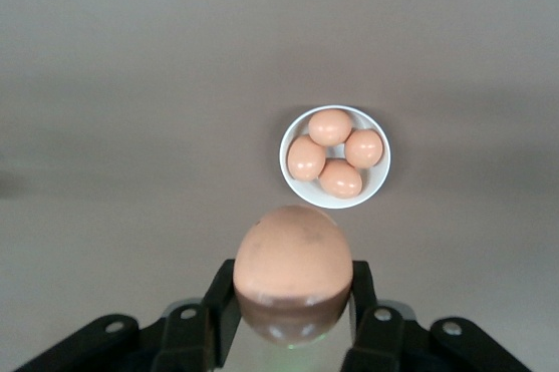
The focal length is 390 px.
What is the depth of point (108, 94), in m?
0.45
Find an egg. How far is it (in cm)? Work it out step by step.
Location: (294, 259)
Edge pixels: (279, 342), (306, 207)
Apparent size = √((306 − 279)² + (342 − 207)²) = 138 px
Actual size ≈ 4.9 cm
Distance from the camera = focal length × actual size ÷ apparent size = 390 × 4.9 ÷ 138 = 13.8 cm
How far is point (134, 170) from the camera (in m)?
0.49
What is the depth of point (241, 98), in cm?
44.9
